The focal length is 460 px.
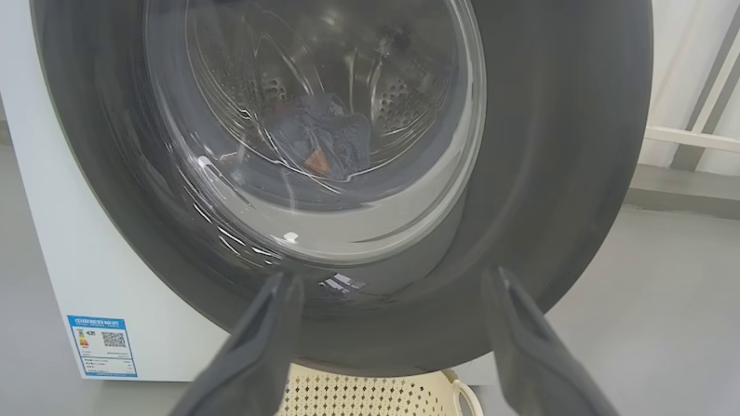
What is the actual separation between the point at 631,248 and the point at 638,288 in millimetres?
214

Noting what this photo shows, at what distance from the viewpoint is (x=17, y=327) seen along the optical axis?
704 mm

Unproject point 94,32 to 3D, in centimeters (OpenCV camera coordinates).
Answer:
(-22.7, -14.5, 38.0)

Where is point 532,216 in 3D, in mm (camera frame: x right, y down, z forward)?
(108, 6, 292)

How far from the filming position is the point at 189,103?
1.483ft

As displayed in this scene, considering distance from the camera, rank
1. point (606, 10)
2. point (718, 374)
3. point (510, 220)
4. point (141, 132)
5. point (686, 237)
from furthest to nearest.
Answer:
point (686, 237), point (718, 374), point (141, 132), point (510, 220), point (606, 10)

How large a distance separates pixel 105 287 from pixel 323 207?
0.881 ft

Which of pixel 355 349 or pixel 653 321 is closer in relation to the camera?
pixel 355 349

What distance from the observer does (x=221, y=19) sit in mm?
433

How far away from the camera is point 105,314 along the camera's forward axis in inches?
21.87

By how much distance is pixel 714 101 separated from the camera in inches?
54.57

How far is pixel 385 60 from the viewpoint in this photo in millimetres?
462

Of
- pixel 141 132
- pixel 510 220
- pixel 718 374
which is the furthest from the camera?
pixel 718 374

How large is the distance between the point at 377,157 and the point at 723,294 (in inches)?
40.12

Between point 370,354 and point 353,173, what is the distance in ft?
0.677

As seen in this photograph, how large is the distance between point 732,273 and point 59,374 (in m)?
1.470

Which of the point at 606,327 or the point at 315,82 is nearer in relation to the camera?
the point at 315,82

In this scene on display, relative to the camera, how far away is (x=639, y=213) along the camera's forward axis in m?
1.384

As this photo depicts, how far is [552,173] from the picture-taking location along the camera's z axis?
274 mm

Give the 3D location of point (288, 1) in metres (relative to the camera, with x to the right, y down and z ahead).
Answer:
(-0.078, -0.197, 0.434)

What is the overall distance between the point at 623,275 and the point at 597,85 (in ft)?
3.135

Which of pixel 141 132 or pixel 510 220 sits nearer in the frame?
pixel 510 220

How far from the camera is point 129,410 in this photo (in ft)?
1.986
